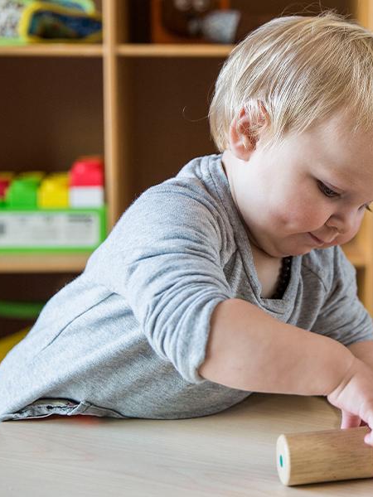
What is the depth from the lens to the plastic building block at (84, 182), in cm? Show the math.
Opposite edges: (87, 157), (87, 208)
Physical size parallel to the image plane ≈ 10.0 cm
Apparent size = 208 - 157 = 51 px
Focal length ≈ 980 px
Distance = focal length * physical size / apparent size = 980 * 10.0 / 51 = 192.2 cm
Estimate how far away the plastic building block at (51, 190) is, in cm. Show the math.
Opposite edges: (53, 173), (53, 208)
Physical size parallel to the image plane ≈ 7.0 cm
Apparent size = 208 - 173 = 35 px
Distance = focal length * physical size / apparent size = 980 * 7.0 / 35 = 196.0 cm
